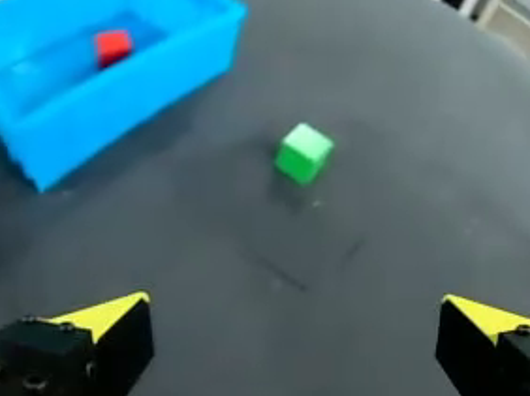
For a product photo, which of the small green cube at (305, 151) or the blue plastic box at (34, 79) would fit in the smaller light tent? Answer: the small green cube
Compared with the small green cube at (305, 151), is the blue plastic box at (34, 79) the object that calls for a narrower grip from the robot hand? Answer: no
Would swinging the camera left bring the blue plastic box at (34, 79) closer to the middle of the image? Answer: yes
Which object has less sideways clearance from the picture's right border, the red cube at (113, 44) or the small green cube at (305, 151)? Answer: the small green cube
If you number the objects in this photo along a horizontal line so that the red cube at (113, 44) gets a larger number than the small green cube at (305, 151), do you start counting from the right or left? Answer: right
